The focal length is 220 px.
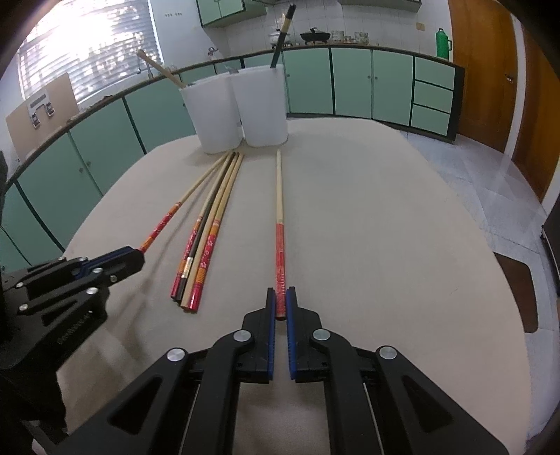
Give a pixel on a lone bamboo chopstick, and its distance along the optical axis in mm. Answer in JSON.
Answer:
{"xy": [279, 210], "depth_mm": 189}

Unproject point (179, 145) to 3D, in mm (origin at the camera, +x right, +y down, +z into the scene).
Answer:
(-216, -198, 394)

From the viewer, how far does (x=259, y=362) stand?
6.7 cm

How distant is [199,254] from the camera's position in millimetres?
169

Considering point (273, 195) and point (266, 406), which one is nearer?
point (266, 406)

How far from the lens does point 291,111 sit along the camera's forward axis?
1.94 meters

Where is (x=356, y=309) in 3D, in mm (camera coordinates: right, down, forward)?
(48, 45, 125)

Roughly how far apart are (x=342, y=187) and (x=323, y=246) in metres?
0.08

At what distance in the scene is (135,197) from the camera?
10.69 inches

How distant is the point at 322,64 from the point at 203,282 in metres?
2.08

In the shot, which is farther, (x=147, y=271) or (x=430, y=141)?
(x=430, y=141)

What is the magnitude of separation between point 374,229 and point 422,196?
0.267 ft

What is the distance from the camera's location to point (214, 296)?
145 millimetres

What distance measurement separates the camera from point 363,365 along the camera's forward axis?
2.52 inches

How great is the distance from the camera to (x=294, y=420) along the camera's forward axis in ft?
0.28

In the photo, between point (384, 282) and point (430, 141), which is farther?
point (430, 141)

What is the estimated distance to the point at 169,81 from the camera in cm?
110.3

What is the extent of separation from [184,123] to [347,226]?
1702mm

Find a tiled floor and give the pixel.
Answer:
(490, 182)
